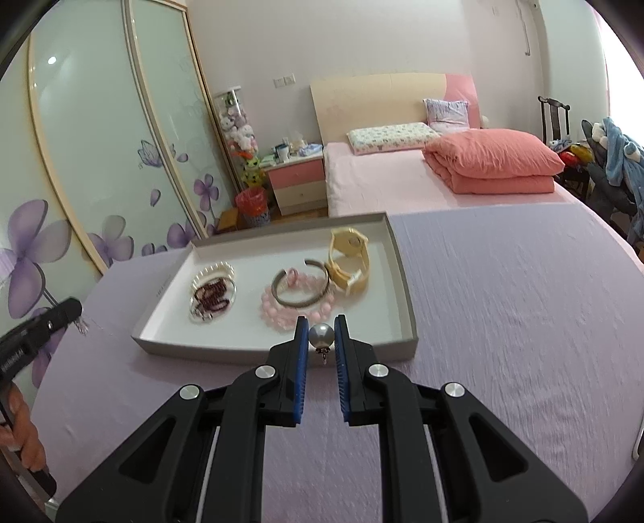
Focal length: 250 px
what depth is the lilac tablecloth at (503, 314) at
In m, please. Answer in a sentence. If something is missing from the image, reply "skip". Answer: It's roughly 0.204 meters from the lens.
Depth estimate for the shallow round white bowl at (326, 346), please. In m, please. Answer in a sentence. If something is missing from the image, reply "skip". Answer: skip
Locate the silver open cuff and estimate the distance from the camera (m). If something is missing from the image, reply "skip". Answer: (300, 287), 0.295 meters
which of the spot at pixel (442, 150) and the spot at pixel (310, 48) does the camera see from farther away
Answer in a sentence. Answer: The spot at pixel (310, 48) is the farther one.
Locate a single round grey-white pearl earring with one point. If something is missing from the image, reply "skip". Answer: (321, 336)
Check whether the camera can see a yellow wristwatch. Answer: Yes
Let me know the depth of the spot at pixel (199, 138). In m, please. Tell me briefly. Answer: Estimated at 1.577 meters.
